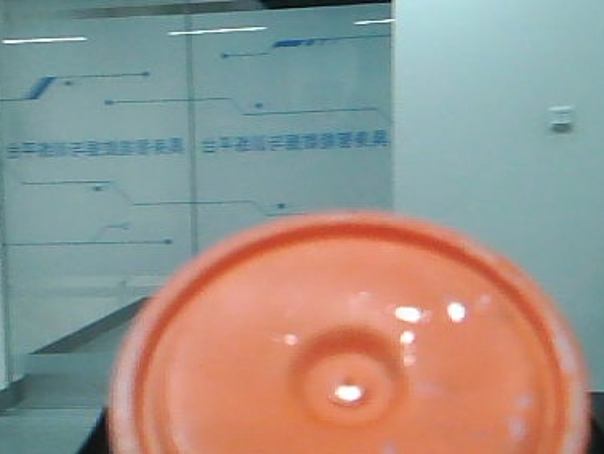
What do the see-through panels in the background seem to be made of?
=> Glass
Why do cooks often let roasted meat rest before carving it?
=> Resting helps the meat keep more of its juices when it is cut.
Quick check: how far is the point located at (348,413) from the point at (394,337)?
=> 10 millimeters
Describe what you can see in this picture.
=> A round, shiny orange object with a raised rim and a dimple in its middle fills the lower part of the view. Behind it are glass panels decorated with blue lines and a row of mirrored writing, next to a plain pale wall with a small white device on it.
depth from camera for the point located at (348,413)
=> 84 millimeters
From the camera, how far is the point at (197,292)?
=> 94 millimeters
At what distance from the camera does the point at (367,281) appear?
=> 93 millimeters
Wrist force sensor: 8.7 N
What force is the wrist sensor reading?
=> 8.7 N
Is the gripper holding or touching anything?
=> A round orange object is right in front of the camera, but the gripper's fingers can't be clearly seen, so it's not certain whether it is being held.
